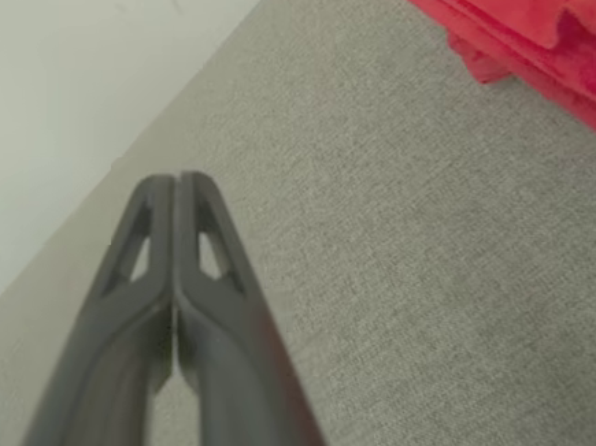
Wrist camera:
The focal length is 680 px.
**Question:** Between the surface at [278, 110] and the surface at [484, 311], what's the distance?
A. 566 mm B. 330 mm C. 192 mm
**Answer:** C.

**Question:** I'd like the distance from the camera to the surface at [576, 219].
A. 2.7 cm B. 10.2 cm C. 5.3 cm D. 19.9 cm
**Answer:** D.

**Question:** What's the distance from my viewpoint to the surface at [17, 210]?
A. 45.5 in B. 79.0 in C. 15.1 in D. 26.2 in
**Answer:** D.

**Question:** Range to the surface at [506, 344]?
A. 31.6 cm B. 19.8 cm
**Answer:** B.

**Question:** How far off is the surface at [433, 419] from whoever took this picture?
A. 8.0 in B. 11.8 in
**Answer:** A.

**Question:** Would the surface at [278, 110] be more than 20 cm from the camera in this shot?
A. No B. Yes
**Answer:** B.

